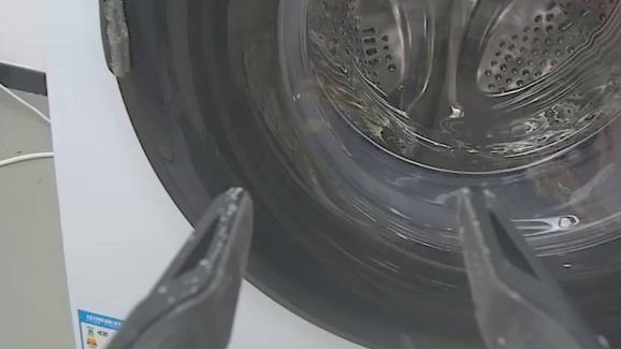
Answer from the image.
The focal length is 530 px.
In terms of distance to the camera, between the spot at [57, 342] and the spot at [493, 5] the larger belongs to the spot at [57, 342].
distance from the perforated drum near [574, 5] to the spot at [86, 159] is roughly 37.9 cm
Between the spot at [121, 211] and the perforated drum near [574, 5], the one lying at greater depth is the spot at [121, 211].
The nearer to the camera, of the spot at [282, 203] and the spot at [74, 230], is the spot at [282, 203].
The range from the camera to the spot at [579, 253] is 37.7 cm.
